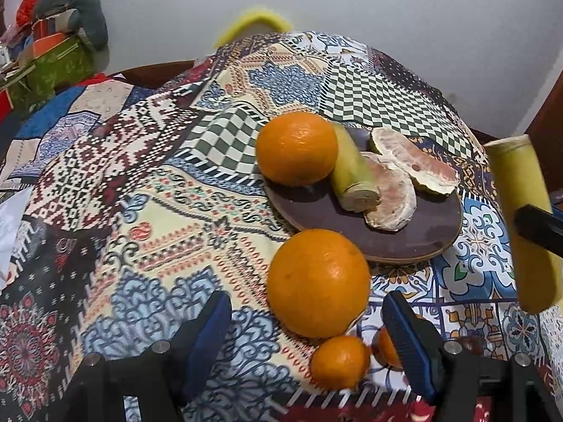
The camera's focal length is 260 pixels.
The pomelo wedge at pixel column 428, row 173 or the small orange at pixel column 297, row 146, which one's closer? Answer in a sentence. Looking at the small orange at pixel column 297, row 146 and the pomelo wedge at pixel column 428, row 173, what sits nearer the lens is the small orange.
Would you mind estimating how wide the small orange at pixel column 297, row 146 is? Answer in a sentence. The small orange at pixel column 297, row 146 is approximately 6.4 cm in width.
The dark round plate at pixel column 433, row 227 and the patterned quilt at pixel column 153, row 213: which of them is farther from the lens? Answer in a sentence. Given the dark round plate at pixel column 433, row 227 and the patterned quilt at pixel column 153, row 213, the farther one from the lens is the dark round plate.
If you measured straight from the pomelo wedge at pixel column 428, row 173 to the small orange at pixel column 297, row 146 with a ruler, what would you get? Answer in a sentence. The segment joining the pomelo wedge at pixel column 428, row 173 and the small orange at pixel column 297, row 146 has a length of 14.3 cm.
